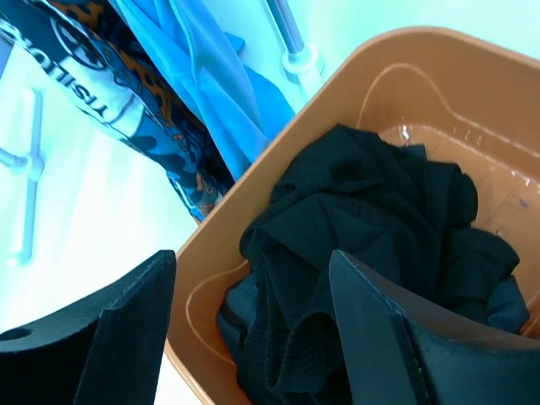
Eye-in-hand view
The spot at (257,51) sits 651 millimetres from the camera.
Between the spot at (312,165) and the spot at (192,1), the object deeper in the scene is the spot at (312,165).
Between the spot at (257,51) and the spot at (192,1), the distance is 394 millimetres.
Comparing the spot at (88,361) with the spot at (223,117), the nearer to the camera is the spot at (88,361).
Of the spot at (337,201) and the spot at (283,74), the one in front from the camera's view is the spot at (337,201).
